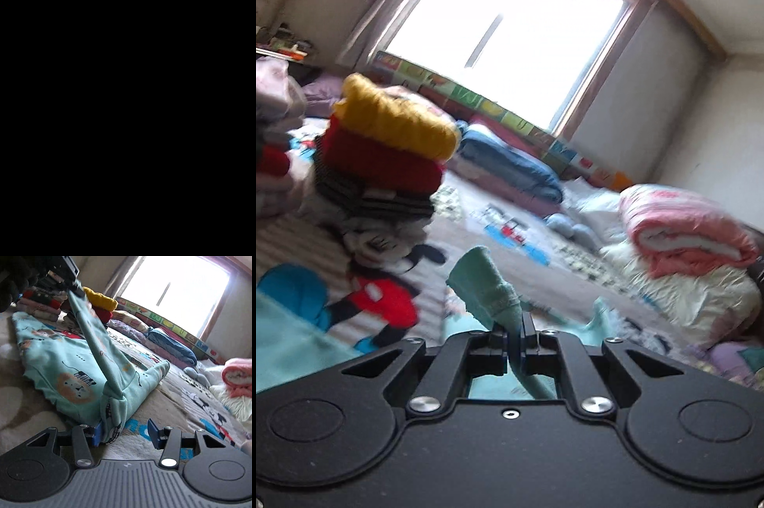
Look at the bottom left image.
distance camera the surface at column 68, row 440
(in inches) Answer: 3.2 inches
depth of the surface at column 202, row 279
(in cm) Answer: 146.3 centimeters
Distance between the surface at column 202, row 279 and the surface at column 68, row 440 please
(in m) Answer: 2.328 meters
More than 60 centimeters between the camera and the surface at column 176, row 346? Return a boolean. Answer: true
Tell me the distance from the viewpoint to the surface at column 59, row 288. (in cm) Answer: 19.8 centimeters
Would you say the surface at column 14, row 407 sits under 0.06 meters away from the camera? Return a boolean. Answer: false
